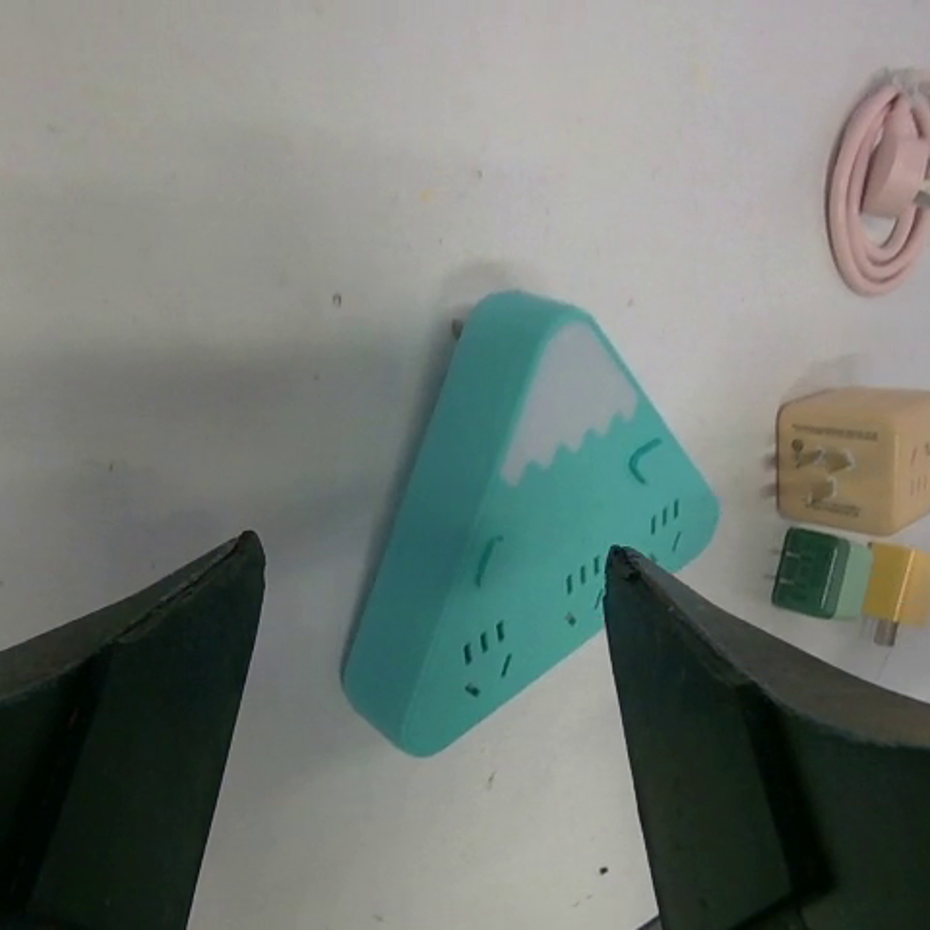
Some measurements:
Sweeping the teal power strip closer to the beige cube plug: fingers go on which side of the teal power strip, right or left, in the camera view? left
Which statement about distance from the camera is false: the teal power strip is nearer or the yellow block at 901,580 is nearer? the yellow block is nearer
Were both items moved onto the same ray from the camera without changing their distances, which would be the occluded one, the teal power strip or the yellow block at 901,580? the yellow block
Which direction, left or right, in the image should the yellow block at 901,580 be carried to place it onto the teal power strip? left
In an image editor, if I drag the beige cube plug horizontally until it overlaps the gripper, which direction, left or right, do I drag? left
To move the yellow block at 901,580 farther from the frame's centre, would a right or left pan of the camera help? left
